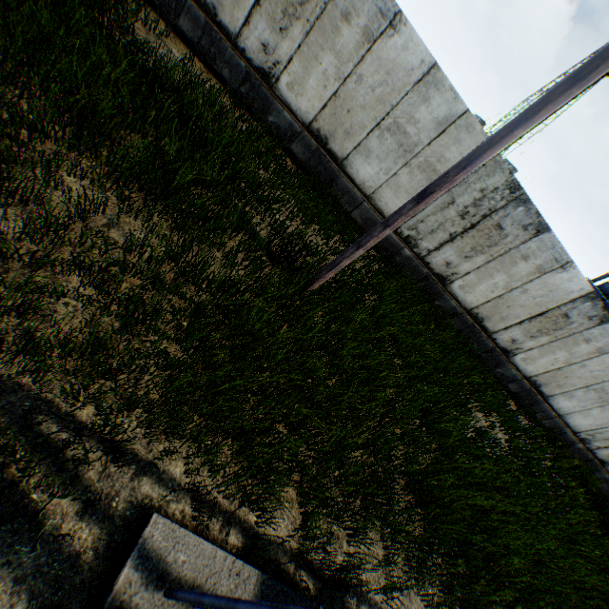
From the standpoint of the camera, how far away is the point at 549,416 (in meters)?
11.6

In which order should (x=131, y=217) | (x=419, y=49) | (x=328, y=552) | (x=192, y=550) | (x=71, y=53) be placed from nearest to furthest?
(x=192, y=550) → (x=328, y=552) → (x=131, y=217) → (x=71, y=53) → (x=419, y=49)

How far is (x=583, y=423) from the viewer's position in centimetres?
1140

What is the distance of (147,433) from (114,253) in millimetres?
2117

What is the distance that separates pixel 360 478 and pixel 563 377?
10174mm

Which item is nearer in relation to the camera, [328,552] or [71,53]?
[328,552]

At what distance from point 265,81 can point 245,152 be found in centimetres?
261

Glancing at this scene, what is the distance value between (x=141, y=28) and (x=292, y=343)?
7.50 m

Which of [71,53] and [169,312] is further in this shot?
[71,53]

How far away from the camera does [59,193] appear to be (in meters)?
3.52

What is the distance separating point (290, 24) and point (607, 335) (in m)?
12.0

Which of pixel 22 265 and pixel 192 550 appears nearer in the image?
pixel 192 550

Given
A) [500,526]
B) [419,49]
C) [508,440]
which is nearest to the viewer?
[500,526]

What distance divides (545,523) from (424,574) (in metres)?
4.87

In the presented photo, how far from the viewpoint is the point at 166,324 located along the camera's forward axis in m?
3.62

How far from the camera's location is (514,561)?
5.34 m

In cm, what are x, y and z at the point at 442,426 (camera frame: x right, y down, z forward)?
(276, 245, 611)

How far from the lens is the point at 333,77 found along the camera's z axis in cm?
710

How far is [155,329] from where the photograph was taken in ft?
11.1

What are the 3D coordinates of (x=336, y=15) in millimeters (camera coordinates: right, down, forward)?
(676, -6124, 6457)

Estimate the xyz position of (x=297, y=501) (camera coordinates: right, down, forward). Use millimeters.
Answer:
(-86, 2366, 3648)

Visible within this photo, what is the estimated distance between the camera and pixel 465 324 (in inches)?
397

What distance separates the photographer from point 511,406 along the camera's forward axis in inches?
437
